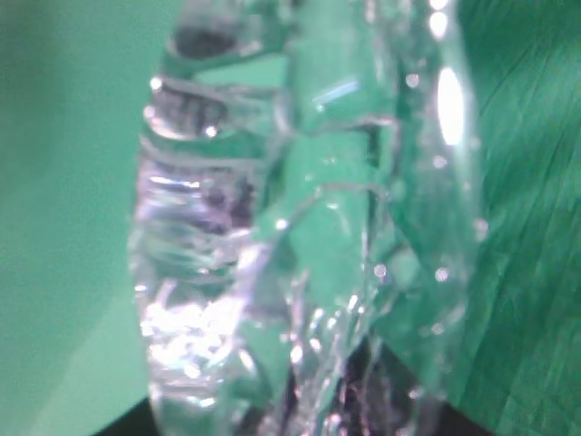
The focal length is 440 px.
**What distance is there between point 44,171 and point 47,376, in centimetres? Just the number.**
9

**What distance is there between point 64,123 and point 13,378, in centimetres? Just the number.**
10

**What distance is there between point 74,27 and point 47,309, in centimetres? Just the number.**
11

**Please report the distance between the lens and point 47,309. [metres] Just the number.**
0.18

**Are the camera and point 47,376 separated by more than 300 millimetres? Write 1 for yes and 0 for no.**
0

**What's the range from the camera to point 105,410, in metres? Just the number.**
0.22

